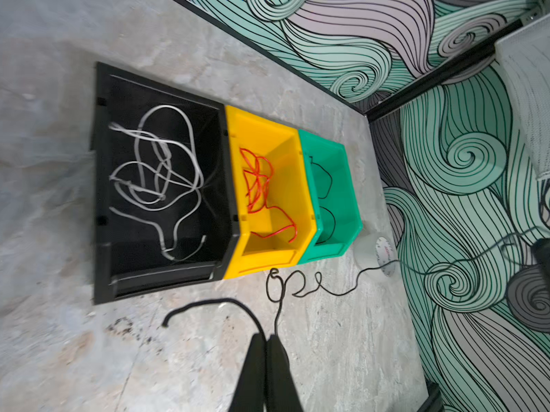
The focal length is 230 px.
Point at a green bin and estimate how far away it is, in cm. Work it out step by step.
Pixel: (347, 199)
Endpoints: (330, 141), (330, 257)
Size in the image = 257 - 141 = 116 px
Actual size ≈ 18.2 cm
Depth = focal length × actual size / size in the image = 230 × 18.2 / 116 = 36.1 cm
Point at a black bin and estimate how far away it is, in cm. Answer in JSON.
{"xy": [101, 161], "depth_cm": 17.3}
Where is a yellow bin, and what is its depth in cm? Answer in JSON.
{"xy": [268, 262], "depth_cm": 30.3}
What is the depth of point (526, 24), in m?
0.45
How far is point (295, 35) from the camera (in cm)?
48.4
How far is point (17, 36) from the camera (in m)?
0.22
